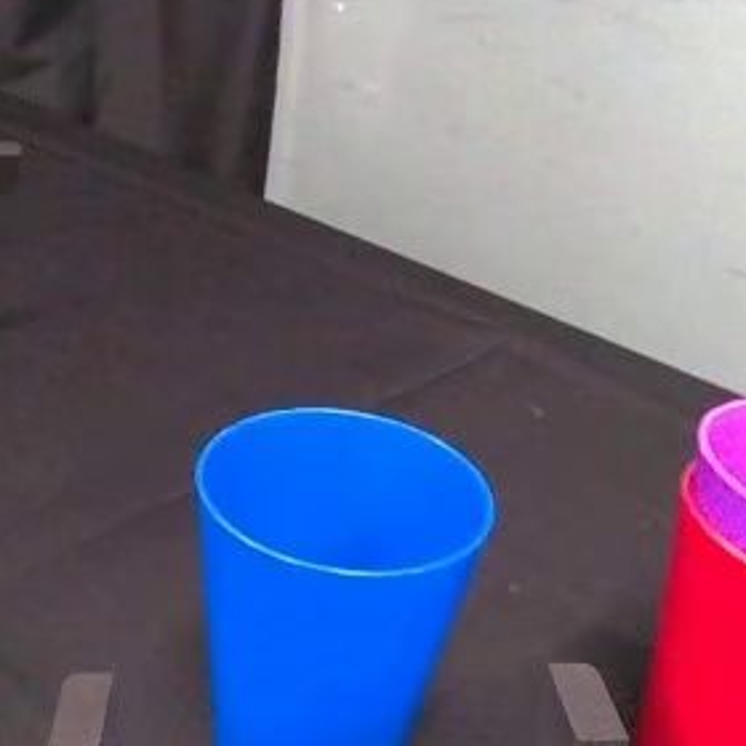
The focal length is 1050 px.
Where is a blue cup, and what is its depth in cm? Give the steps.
Pixel: (339, 608)
Edges: (201, 565), (438, 660)
Size in pixels = sqrt((438 - 201)^2 + (660 - 565)^2) = 255 px
True size: about 5.5 cm
Distance from the camera = focal length * true size / size in pixels = 1050 * 5.5 / 255 = 22.6 cm
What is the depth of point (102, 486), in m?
0.36
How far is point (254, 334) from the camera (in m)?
0.48
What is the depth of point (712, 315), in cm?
75.5
